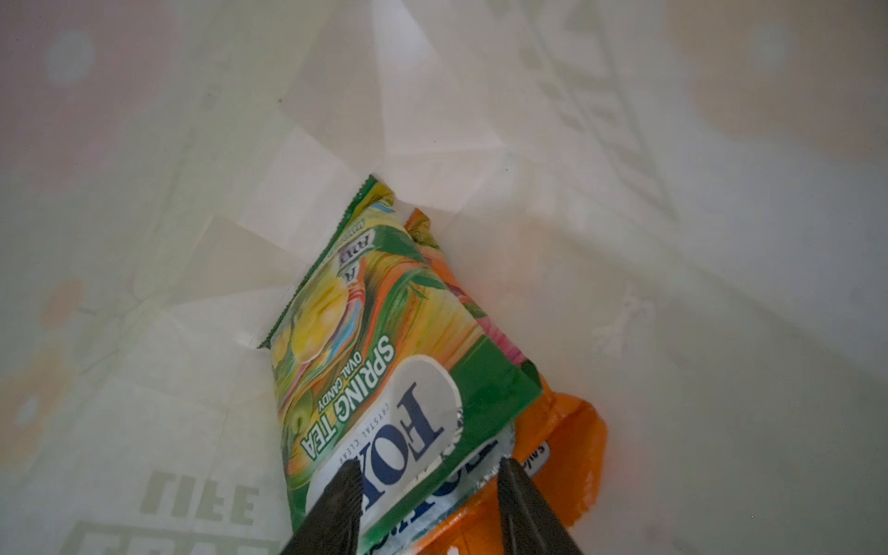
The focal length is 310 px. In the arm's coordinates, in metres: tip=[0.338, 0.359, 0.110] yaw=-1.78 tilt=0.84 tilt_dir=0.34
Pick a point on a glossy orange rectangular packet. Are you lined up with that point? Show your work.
Glossy orange rectangular packet: at (559, 426)
Where the gripper would land if lowered straight down: (452, 461)
Offset right in the picture ≈ 0.035 m
Offset up in the picture ≈ 0.010 m
Picture right, in the arm's axes = (cos(yaw), sin(yaw)) = (cos(-1.78), sin(-1.78)) = (-0.208, -0.978)
Picture up, in the arm's axes = (-sin(yaw), cos(yaw)) = (0.978, -0.208)
Move = offset right * picture right + offset up * picture up = 0.035 * (-0.208, -0.978) + 0.010 * (0.978, -0.208) = (0.003, -0.036) m
New position = tip + move = (0.338, 0.359) + (0.003, -0.036) = (0.341, 0.323) m
Length of the move = sqrt(0.003^2 + (-0.036)^2) = 0.036 m
Lined up (within 0.02 m)? 0.036 >= 0.02, so no
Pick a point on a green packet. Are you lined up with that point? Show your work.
Green packet: at (399, 388)
Where the gripper would land if lowered straight down: (452, 461)
Offset right in the picture ≈ -0.023 m
Offset up in the picture ≈ 0.024 m
Picture right, in the arm's axes = (cos(yaw), sin(yaw)) = (cos(-1.78), sin(-1.78)) = (-0.208, -0.978)
Picture up, in the arm's axes = (-sin(yaw), cos(yaw)) = (0.978, -0.208)
Move = offset right * picture right + offset up * picture up = -0.023 * (-0.208, -0.978) + 0.024 * (0.978, -0.208) = (0.028, 0.018) m
New position = tip + move = (0.338, 0.359) + (0.028, 0.018) = (0.366, 0.377) m
Length of the move = sqrt(0.028^2 + 0.018^2) = 0.033 m
Lined up (within 0.02 m)? 0.033 >= 0.02, so no
